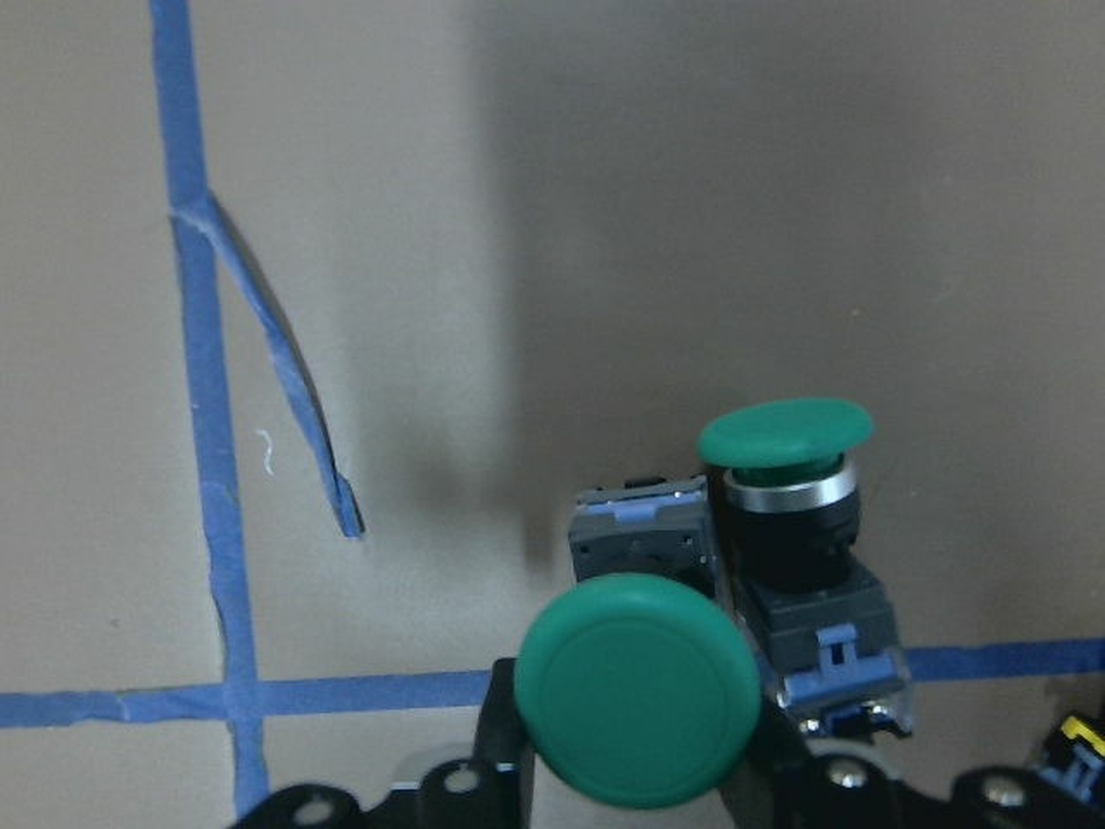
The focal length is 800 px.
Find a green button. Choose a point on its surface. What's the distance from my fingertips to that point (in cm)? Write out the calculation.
Where the fingertips would meet: pixel (619, 704), depth ≈ 16.0 cm
Green button: pixel (634, 672), depth ≈ 12.7 cm
Forward = object depth − fingertip depth = 12.7 − 16.0 = -3.3 cm
Right of the fingertips ≈ 0.0 cm
Down from the fingertips ≈ -1.7 cm
Straight-line distance = √(forward² + right² + down²) = √((-3.3)² + 0.0² + (-1.7)²) = 3.7 cm
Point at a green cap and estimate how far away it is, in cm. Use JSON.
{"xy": [784, 441], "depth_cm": 17.0}
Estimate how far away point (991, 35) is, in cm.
19.5
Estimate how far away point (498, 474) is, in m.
0.21
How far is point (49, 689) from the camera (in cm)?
21.2
